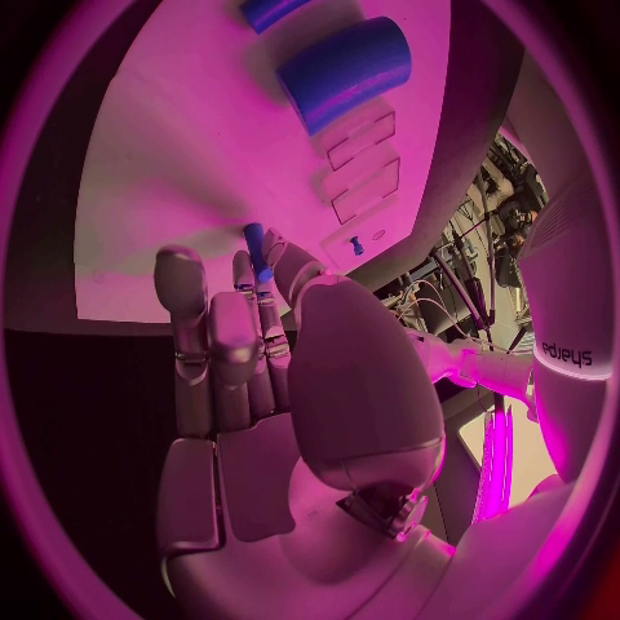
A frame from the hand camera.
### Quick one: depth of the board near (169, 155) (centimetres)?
6.5

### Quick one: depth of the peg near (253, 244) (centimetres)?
12.7

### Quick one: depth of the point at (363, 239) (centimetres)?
24.6

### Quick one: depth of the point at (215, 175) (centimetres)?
9.1

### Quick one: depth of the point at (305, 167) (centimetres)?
11.6

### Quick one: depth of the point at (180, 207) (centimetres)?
9.5

